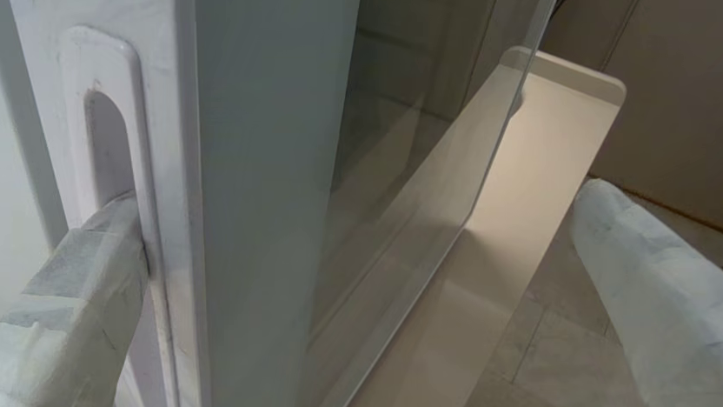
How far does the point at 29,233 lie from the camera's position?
0.461 feet

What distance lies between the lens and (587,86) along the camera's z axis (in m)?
0.804

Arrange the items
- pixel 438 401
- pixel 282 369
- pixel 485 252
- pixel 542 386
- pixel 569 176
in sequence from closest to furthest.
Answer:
pixel 282 369 → pixel 438 401 → pixel 485 252 → pixel 569 176 → pixel 542 386

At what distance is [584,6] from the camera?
6.600 ft

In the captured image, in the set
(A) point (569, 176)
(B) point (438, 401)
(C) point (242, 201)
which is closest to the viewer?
(C) point (242, 201)

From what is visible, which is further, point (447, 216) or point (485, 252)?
point (485, 252)

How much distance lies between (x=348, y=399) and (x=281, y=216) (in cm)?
26.3

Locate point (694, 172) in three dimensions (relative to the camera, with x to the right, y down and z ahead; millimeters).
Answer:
(1166, -105, 2070)

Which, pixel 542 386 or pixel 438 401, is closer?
pixel 438 401

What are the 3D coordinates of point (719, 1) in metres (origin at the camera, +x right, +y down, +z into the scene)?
(1.072, -0.606, 1.804)

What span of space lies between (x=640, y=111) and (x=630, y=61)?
185 millimetres

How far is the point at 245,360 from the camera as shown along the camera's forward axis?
0.159m

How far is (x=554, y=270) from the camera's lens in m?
1.853

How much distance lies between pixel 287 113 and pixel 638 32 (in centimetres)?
212.7

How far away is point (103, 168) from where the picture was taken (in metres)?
0.115

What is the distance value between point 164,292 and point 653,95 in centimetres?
220.3

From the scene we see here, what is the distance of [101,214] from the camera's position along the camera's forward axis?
0.117 metres

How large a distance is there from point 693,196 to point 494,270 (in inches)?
75.47

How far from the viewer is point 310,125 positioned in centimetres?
14.2

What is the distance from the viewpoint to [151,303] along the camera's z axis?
0.128 metres

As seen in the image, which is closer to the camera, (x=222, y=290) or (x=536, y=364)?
(x=222, y=290)

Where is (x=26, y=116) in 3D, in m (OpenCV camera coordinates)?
(-0.072, -0.019, 0.117)

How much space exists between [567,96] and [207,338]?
77.7cm
